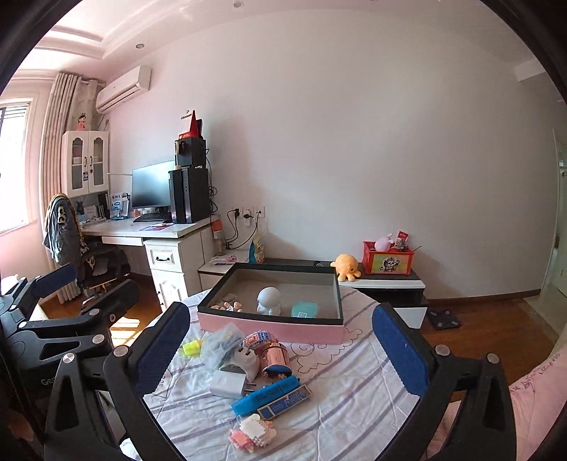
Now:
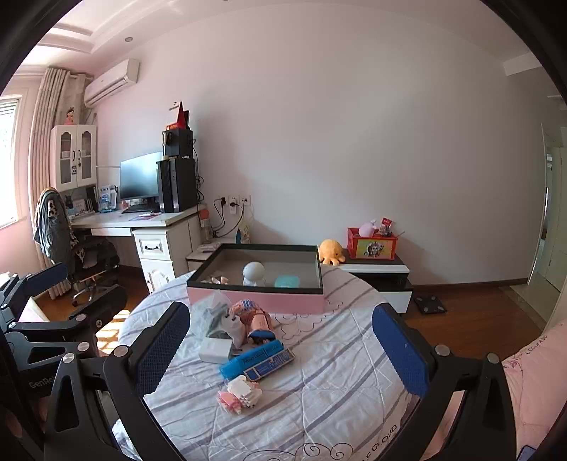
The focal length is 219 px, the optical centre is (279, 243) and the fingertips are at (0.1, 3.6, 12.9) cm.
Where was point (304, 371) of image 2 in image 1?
[320, 408]
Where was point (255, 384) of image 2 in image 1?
[269, 424]
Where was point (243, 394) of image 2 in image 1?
[257, 435]
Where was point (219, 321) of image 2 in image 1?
[232, 354]
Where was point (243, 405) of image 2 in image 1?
[257, 444]
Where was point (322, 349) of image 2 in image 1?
[340, 384]
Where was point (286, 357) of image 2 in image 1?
[302, 395]
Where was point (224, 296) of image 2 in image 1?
[238, 330]
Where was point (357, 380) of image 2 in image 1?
[374, 418]
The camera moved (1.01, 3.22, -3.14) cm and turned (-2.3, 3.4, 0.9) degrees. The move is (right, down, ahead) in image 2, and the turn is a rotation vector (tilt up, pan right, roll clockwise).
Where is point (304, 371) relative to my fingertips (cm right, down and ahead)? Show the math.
Match in image 1: (320, 408)
Lens distortion: too large to triangulate
Depth: about 27.8 cm
Right of the camera: about 3.7 cm
Down from the camera: about 18.6 cm
From the fingertips = (right, down, depth) - fingertips = (3.7, 18.6, 27.8) - (0.1, 3.6, 12.9) = (3.6, 15.0, 14.9) cm
Would the fingertips close on that exact spot? no
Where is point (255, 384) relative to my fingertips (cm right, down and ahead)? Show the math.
Match in image 1: (269, 424)
Lens distortion: too large to triangulate
Depth: about 24.8 cm
Right of the camera: about -3.2 cm
Down from the camera: about 19.0 cm
From the fingertips = (right, down, depth) - fingertips = (-3.2, 19.0, 24.8) - (0.1, 3.6, 12.9) = (-3.3, 15.4, 11.9) cm
Would the fingertips close on that exact spot? no
